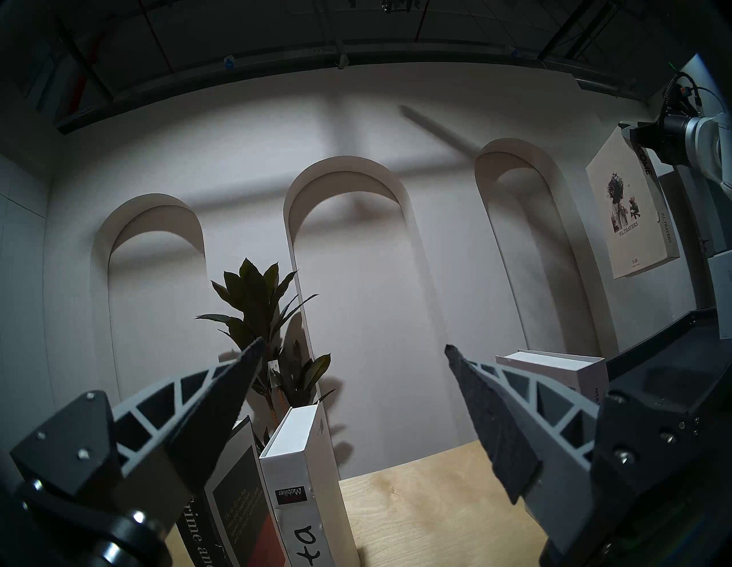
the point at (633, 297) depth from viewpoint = 68.8 in.
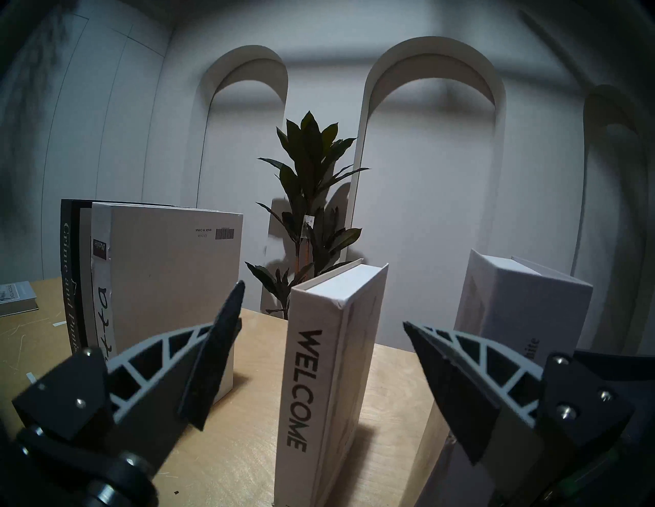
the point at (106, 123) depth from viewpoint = 57.1 in.
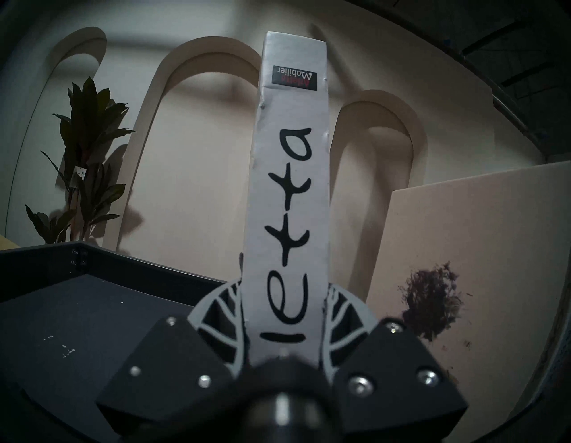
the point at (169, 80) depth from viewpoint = 58.2 in.
